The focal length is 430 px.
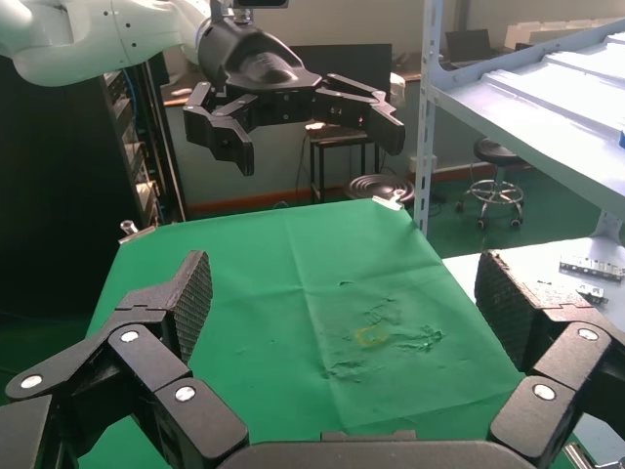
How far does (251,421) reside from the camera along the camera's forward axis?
0.504m

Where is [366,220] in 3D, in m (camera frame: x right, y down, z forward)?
(0.112, -0.029, 0.878)

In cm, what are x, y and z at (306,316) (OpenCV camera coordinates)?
(-1.0, 12.5, 65.0)

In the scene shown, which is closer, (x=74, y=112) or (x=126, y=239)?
(x=126, y=239)

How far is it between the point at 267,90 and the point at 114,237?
5.622ft

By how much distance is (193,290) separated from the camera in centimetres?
13.3

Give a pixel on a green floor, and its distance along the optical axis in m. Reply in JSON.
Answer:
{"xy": [529, 210], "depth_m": 2.546}

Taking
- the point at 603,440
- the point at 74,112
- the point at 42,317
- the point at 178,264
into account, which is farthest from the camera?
the point at 42,317

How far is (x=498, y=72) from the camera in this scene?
2.290 ft

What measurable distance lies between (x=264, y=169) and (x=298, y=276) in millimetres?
1867

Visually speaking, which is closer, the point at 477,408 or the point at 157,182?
the point at 477,408

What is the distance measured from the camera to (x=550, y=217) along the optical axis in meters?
2.469

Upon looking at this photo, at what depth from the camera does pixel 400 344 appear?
59.2 cm

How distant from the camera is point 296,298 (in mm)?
686

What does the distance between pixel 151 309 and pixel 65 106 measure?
1.739m

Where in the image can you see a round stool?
(494, 150)

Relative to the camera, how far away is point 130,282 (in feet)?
2.434

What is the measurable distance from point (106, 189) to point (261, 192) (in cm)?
101.8

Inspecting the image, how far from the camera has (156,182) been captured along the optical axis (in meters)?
2.342
